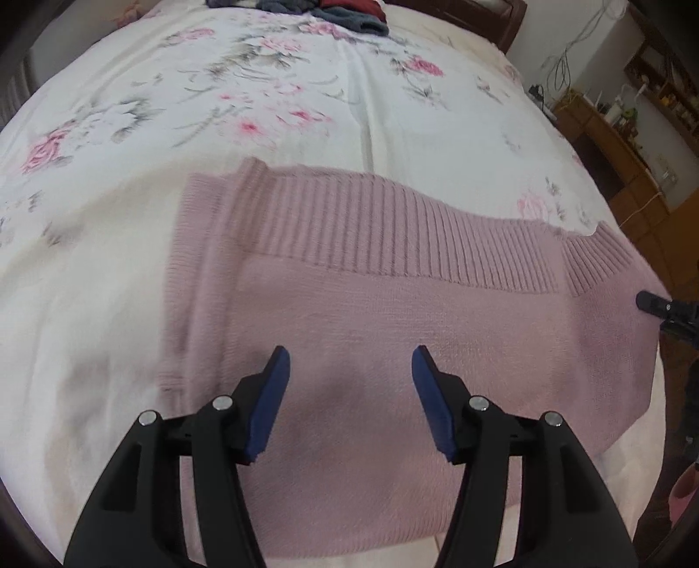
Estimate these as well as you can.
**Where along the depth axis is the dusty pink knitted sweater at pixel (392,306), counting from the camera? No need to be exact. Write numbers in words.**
one hundred eighty-two millimetres

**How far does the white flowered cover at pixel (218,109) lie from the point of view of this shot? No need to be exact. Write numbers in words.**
two hundred twenty-three millimetres

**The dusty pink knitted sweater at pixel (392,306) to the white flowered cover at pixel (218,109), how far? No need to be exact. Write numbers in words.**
two hundred seventy-eight millimetres

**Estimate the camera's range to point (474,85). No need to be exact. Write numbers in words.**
four hundred seventy millimetres

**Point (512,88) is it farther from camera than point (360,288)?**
yes

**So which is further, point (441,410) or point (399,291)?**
point (399,291)

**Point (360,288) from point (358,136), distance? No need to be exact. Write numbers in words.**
one hundred eighty-four millimetres

